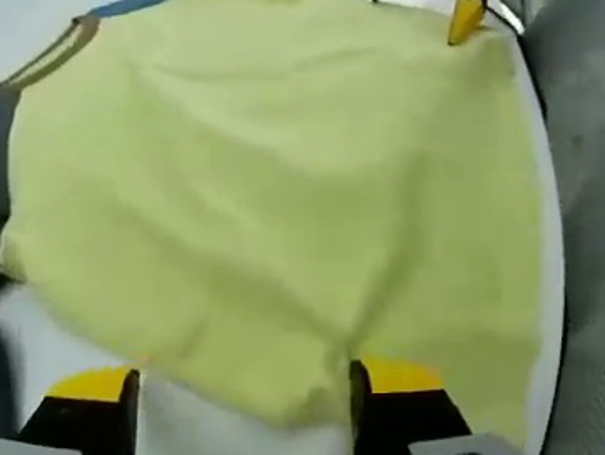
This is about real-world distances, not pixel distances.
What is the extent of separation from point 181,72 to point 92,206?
0.385 feet

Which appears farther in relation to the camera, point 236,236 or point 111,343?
point 236,236

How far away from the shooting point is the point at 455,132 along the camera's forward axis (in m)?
0.20

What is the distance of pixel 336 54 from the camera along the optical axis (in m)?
0.23

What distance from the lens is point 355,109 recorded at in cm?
20.2

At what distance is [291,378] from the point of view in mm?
125

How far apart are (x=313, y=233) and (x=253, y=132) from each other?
69 millimetres

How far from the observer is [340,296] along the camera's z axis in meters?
0.14

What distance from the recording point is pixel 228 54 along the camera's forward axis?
231 mm

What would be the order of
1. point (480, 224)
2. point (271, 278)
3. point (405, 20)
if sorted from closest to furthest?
point (271, 278) < point (480, 224) < point (405, 20)

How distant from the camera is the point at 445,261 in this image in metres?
0.15

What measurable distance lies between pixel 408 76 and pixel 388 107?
42 mm

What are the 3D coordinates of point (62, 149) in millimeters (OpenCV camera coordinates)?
(-144, -47, 177)

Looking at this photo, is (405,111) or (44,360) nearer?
(44,360)

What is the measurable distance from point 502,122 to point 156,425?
25.7cm

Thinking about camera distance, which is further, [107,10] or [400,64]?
[107,10]

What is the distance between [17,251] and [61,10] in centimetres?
38.4

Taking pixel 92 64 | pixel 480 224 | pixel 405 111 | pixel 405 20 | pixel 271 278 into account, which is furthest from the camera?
pixel 405 20

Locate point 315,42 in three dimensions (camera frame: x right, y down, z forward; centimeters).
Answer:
(1.4, -13.7, 24.2)

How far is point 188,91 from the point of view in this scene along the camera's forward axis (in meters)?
0.20

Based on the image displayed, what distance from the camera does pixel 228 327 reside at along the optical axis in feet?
0.44

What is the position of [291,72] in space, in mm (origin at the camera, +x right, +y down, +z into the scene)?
(-4, -101, 218)

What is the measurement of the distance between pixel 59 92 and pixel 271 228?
0.670ft
